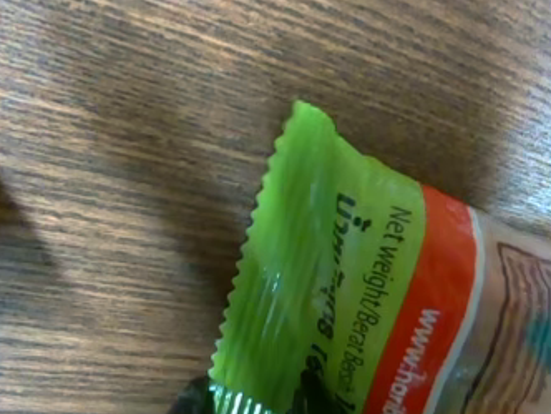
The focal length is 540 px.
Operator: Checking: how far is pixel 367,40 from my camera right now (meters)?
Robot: 0.088 m
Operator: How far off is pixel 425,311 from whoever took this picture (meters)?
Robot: 0.088 m
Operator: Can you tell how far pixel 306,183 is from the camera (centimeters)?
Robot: 8.5 cm
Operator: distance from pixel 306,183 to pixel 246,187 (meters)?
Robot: 0.010 m
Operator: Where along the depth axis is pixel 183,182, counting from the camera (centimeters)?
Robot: 8.4 cm
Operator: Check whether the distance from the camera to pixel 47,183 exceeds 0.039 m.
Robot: Yep
